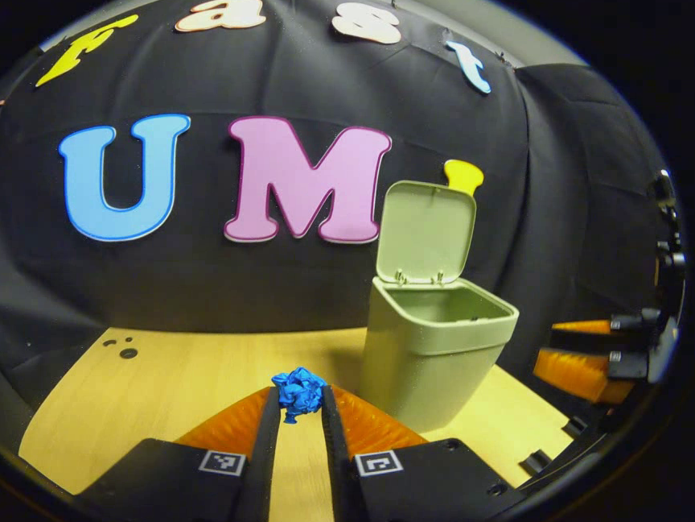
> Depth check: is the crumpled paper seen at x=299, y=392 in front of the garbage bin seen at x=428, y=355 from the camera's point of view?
Yep.
